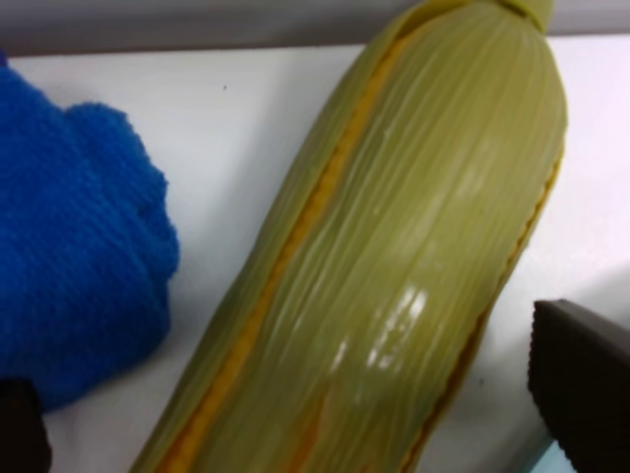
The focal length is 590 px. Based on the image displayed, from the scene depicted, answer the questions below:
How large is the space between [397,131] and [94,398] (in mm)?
93

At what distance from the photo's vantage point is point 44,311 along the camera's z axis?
9.7cm

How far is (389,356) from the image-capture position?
0.095m

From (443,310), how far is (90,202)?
0.061 meters

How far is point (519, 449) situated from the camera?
0.140 metres

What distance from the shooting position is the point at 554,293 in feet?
0.481

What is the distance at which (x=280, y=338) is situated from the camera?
9.6cm

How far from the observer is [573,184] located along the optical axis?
0.151 metres

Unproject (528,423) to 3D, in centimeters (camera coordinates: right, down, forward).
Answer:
(5.1, 4.3, 14.1)

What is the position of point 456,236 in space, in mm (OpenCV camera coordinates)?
(24, -1, 99)

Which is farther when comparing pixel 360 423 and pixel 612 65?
pixel 612 65

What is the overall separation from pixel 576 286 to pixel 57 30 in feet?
0.495

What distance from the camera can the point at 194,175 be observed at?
0.150 meters

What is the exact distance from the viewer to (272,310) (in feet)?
0.321
